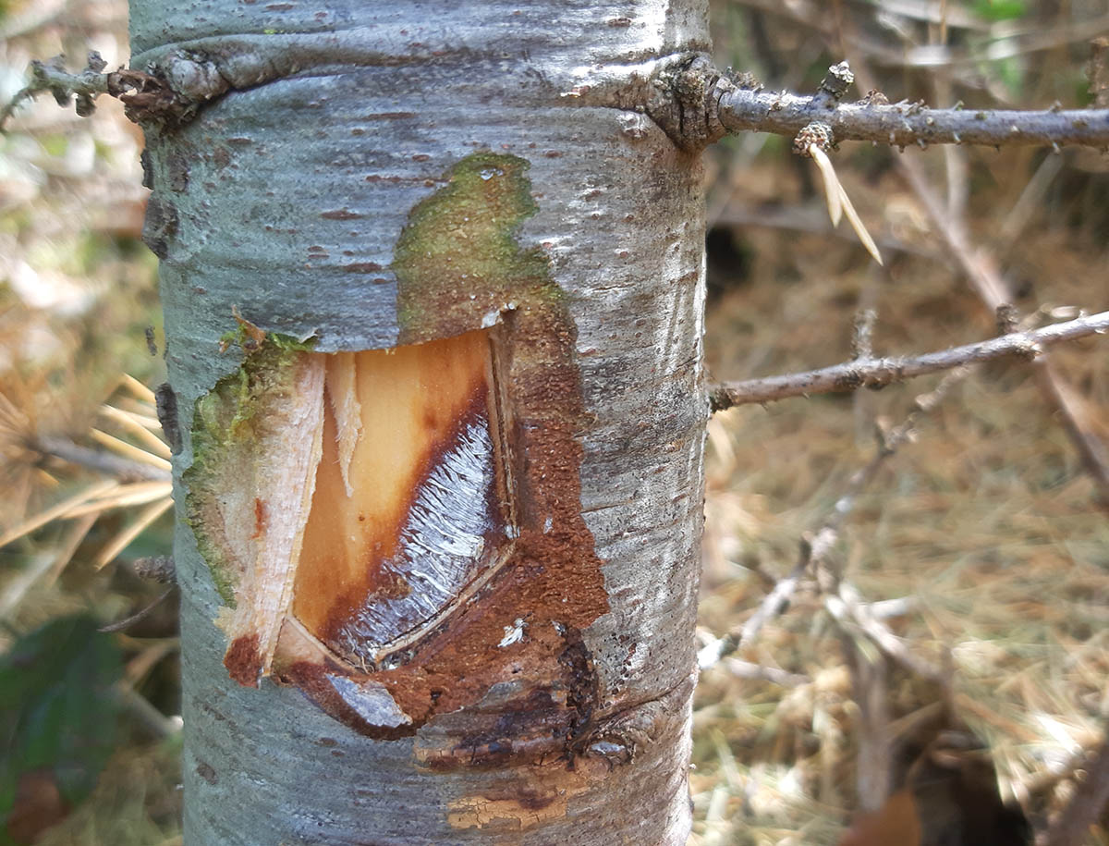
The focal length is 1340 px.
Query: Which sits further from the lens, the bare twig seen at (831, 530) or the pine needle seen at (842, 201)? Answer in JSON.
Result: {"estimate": "bare twig"}
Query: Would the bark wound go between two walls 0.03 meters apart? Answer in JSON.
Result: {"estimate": false}
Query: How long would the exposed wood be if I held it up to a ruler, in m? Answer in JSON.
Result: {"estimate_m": 0.061}
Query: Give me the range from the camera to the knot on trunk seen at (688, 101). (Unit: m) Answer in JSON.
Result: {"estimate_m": 0.232}
